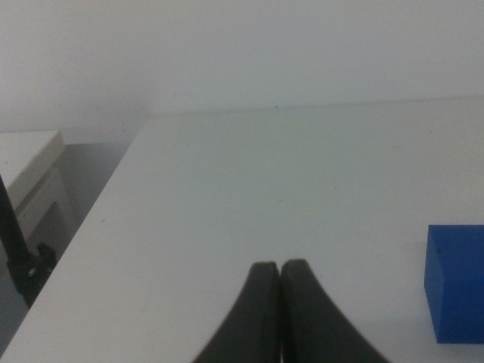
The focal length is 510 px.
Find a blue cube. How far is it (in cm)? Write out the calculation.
Location: (481, 276)
Endpoints: (481, 225), (481, 343)
Apparent size = 343 - 225 = 118 px
Physical size ~ 6.9 cm
Depth = focal length * physical size / apparent size = 510 * 6.9 / 118 = 29.8 cm
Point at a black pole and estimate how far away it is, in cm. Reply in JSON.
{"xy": [26, 265], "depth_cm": 46.7}
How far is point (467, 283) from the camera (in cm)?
28.1
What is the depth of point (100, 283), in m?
0.375
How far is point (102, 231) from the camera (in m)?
0.433
